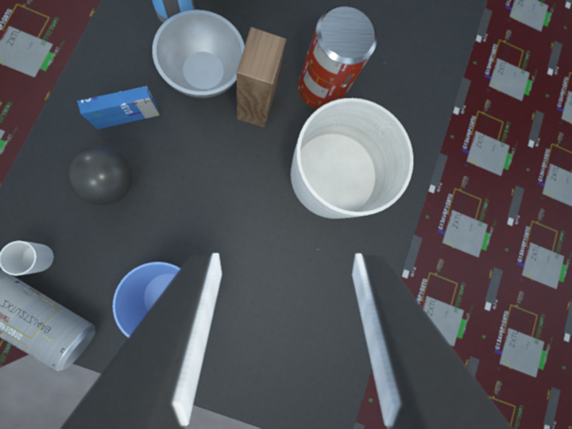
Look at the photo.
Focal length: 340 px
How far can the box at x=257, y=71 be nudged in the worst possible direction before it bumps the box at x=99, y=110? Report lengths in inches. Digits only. 3.9
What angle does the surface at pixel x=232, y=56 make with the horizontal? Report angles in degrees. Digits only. 55
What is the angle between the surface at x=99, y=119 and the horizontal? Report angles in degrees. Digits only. 90
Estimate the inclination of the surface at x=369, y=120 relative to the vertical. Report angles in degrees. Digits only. 4
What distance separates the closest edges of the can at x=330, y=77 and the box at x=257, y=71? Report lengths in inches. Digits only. 1.3
